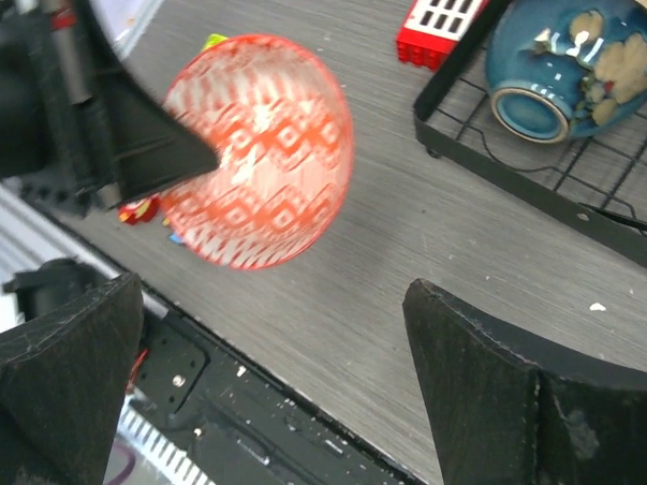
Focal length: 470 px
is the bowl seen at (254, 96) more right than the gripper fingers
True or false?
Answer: False
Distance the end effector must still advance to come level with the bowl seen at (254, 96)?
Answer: Close to 14.6 cm.
